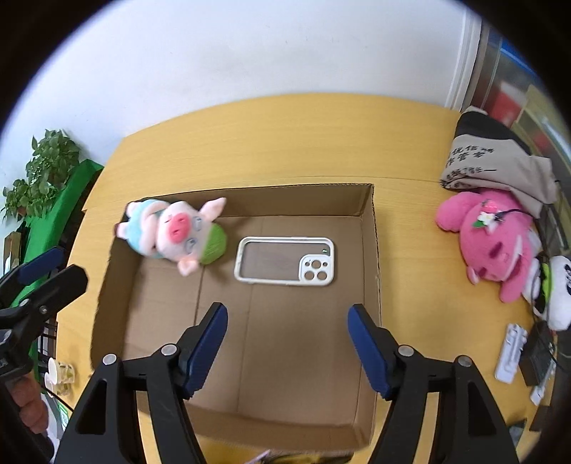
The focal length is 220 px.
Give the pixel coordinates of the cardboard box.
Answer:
(371, 249)

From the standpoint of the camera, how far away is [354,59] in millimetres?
338

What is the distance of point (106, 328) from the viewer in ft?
0.701

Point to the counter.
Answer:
[410,221]

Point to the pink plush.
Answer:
[496, 242]

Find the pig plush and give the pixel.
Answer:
(175, 230)
